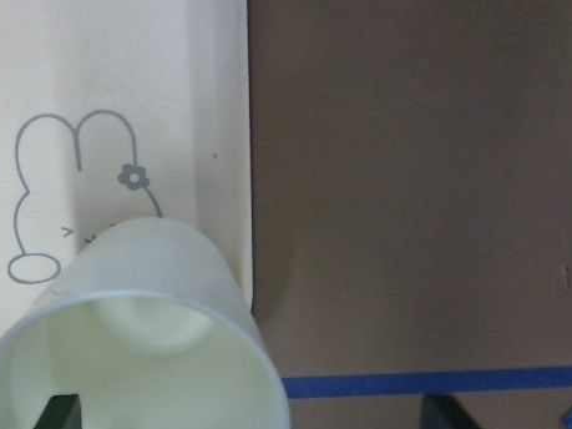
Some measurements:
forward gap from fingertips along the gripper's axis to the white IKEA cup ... 6.2 cm
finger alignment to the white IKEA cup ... left 3.9 cm, up 0.1 cm
